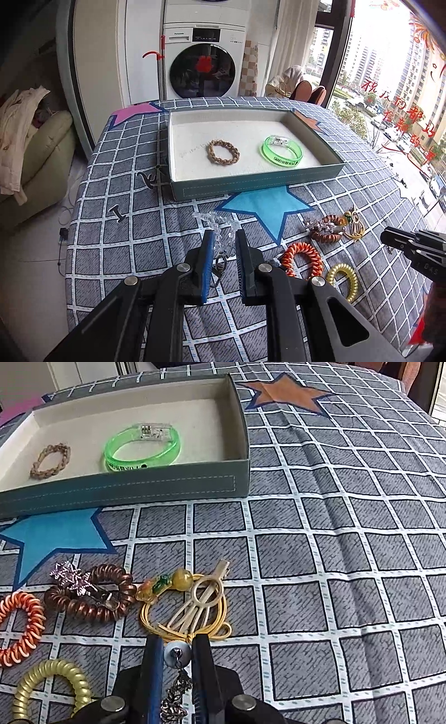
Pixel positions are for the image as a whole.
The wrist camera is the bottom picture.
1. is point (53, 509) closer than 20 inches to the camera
yes
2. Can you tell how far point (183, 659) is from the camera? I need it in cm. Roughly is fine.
12
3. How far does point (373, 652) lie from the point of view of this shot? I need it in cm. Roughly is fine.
16
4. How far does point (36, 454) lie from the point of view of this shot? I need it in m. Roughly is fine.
0.32
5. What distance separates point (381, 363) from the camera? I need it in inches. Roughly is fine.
28
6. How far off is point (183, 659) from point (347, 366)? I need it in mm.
595
